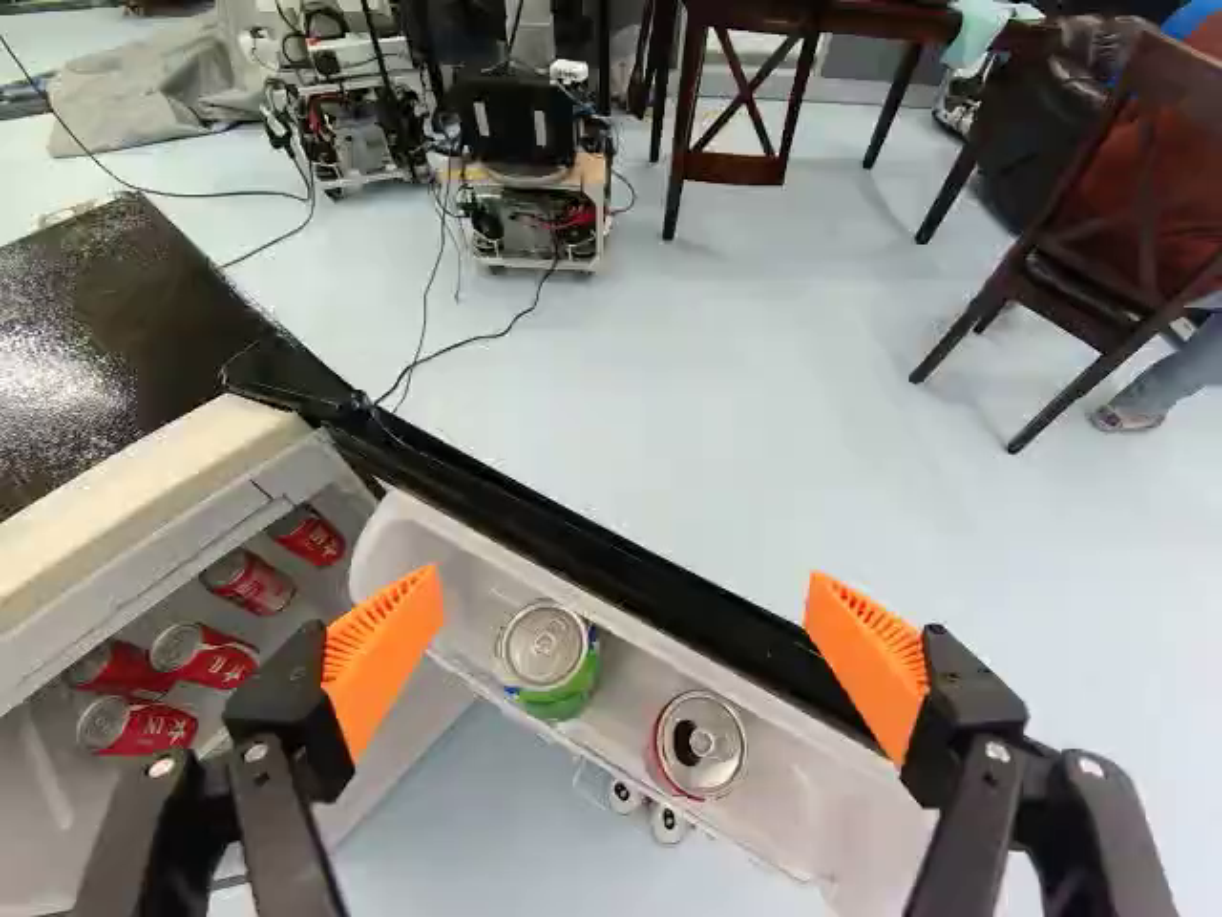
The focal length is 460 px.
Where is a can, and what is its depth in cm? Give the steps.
Position in the image: (697, 749)
Endpoints: (653, 732), (744, 758)
Apparent size = sqrt((744 - 653)^2 + (758 - 732)^2) = 95 px
Physical size: about 5.4 cm
Distance from the camera = focal length * physical size / apparent size = 460 * 5.4 / 95 = 26.1 cm
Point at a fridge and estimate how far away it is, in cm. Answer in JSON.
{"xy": [107, 554], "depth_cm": 24.7}
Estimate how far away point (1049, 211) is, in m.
1.059
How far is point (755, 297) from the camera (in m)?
1.705
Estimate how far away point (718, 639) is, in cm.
23.0
